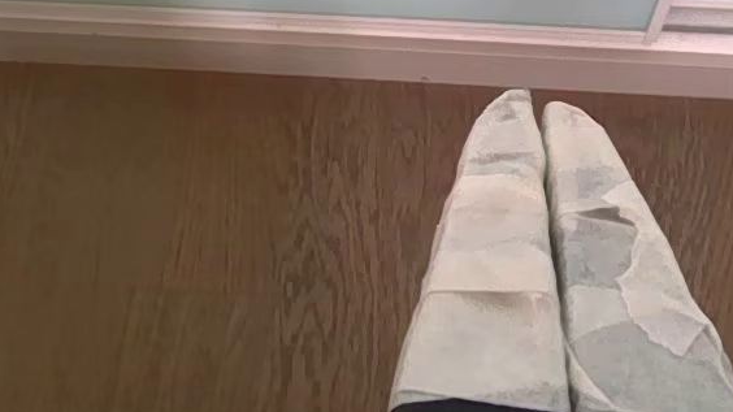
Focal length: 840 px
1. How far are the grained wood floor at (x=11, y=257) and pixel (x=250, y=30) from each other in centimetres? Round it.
Approximately 29 centimeters
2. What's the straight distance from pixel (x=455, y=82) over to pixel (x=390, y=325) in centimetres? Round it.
Approximately 24 centimeters
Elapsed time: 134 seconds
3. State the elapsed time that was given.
The elapsed time is 134 seconds.
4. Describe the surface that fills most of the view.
It is a brown floor with a visible wood grain.
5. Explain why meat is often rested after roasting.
Resting lets the juices settle back through the meat, so less is lost when it is cut.
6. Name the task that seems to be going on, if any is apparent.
No clear task; the gripper is empty
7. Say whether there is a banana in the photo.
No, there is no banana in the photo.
